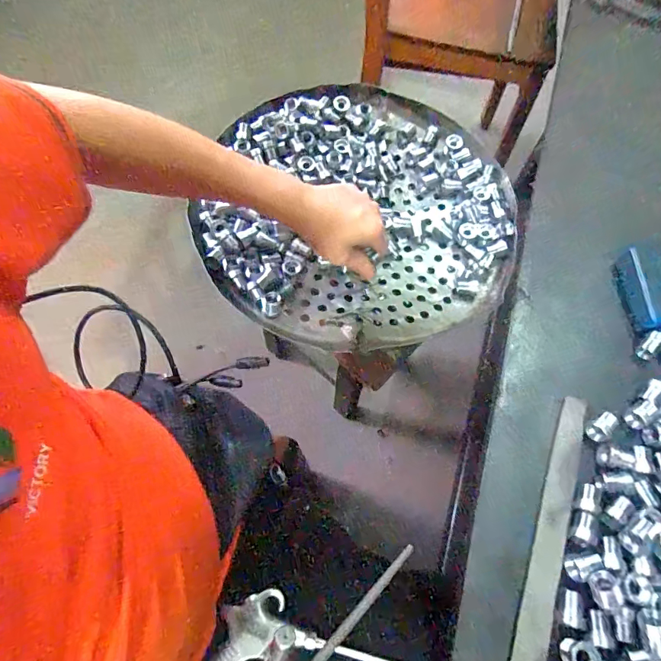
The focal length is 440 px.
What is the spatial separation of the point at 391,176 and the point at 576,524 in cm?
44.0

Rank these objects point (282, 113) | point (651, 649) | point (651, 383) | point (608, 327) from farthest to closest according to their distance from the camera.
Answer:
point (282, 113) → point (608, 327) → point (651, 383) → point (651, 649)

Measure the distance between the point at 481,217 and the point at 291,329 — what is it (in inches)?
10.75

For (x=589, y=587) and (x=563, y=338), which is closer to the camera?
(x=589, y=587)

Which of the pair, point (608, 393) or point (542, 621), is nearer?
point (542, 621)

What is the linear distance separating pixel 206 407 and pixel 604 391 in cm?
38.4

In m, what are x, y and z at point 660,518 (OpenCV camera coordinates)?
(0.262, 0.148, 0.345)

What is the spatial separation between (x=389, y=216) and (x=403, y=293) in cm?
10.5

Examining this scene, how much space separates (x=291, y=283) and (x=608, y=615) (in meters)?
0.397

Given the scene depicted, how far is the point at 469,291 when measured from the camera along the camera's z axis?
501 millimetres

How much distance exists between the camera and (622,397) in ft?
1.318

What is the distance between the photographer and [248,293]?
1.547ft

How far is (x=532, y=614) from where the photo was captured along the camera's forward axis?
13.16 inches

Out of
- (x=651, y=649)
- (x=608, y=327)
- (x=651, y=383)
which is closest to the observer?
(x=651, y=649)

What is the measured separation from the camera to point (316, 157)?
0.569 meters

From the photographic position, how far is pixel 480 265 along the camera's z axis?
1.691 ft

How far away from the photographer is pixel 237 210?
1.651 feet

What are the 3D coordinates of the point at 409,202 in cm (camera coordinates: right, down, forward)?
(10.3, -16.9, 57.4)

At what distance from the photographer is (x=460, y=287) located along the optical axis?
0.506 m

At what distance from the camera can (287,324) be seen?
0.467 metres

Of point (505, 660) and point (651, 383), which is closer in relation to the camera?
point (505, 660)

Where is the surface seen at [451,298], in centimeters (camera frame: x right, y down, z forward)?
(14.1, -3.8, 50.9)

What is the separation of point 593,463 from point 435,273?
259mm
